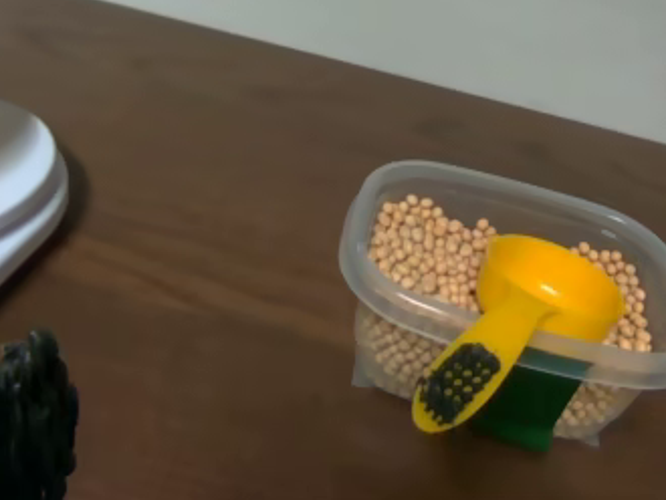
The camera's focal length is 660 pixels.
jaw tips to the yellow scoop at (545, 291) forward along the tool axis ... 16.6 centimeters.
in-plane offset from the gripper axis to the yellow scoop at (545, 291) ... 6.9 centimeters to the right, 9.7 centimeters down.
